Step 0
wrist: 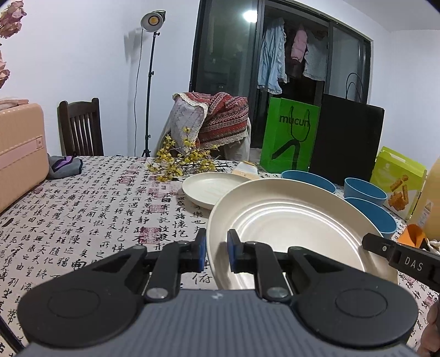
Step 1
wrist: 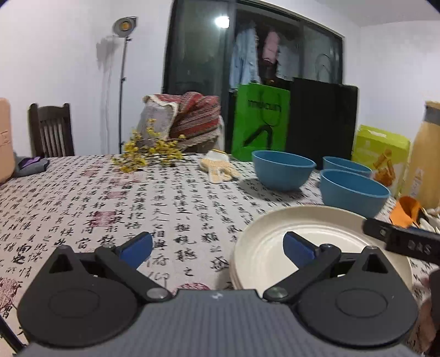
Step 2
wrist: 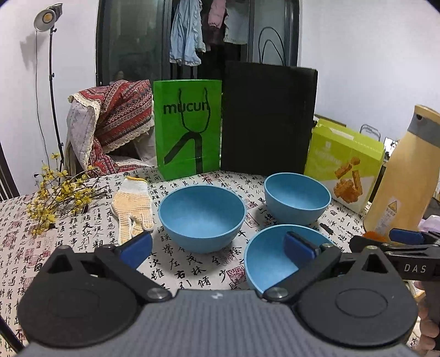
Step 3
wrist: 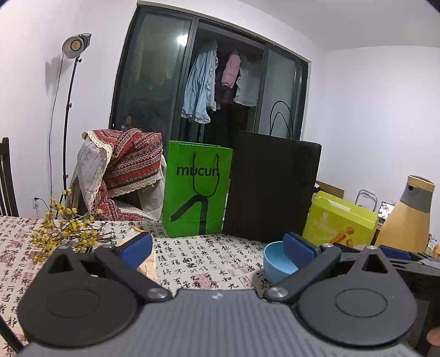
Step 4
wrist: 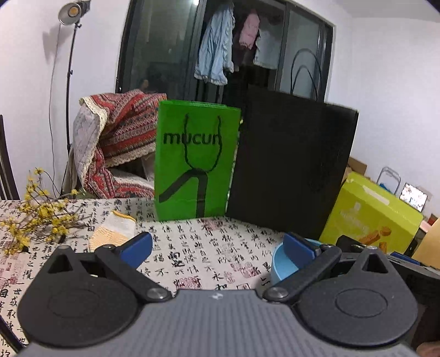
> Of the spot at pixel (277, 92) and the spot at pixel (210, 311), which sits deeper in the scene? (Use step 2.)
spot at pixel (277, 92)
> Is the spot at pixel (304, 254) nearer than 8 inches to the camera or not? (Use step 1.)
Yes.
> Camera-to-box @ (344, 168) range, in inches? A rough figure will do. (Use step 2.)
19
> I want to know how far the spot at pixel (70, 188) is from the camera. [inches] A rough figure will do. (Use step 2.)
16
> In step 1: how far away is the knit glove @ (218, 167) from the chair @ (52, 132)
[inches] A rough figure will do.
37
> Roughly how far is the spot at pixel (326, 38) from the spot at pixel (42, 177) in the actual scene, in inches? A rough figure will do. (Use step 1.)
132
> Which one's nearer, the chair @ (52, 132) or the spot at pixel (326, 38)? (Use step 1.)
chair @ (52, 132)
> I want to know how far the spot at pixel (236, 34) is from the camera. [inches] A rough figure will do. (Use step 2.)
96
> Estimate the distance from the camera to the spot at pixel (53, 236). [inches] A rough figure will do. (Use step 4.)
14
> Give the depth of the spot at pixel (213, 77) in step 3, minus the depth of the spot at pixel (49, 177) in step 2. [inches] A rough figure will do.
86
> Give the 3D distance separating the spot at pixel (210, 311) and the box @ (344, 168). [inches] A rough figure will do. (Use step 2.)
21
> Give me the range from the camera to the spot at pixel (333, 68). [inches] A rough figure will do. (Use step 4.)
83
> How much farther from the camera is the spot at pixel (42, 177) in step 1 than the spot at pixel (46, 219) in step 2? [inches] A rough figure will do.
2
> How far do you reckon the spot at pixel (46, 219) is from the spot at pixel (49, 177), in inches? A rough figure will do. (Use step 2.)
4
